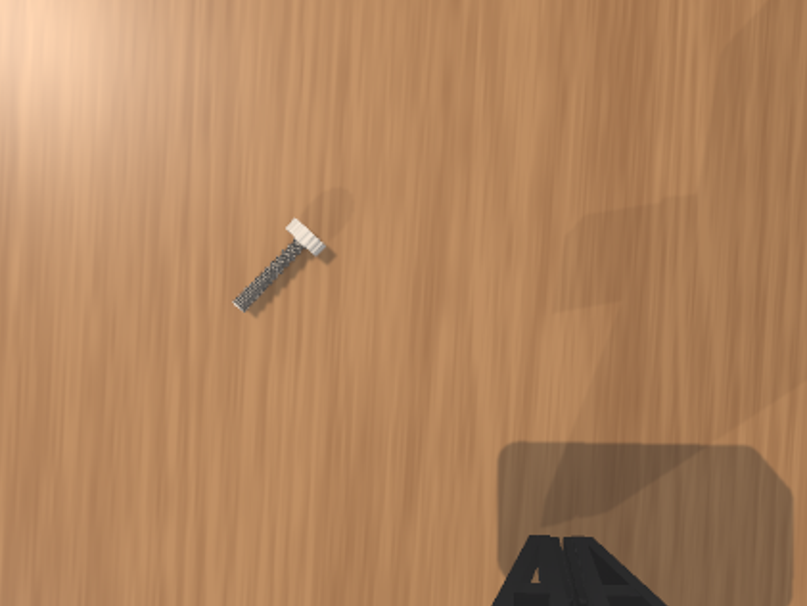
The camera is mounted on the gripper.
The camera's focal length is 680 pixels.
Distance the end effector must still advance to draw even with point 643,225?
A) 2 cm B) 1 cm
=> A) 2 cm
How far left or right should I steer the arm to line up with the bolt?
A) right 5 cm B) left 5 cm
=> B) left 5 cm
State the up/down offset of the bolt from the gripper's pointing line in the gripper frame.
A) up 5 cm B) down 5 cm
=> A) up 5 cm
